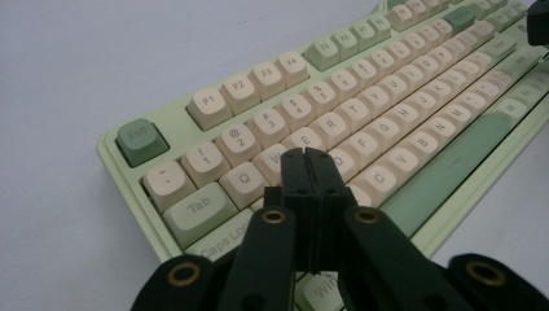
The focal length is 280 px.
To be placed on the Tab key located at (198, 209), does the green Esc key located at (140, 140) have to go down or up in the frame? Down
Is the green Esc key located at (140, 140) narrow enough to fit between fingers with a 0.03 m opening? Yep
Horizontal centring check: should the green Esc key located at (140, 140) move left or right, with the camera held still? Right
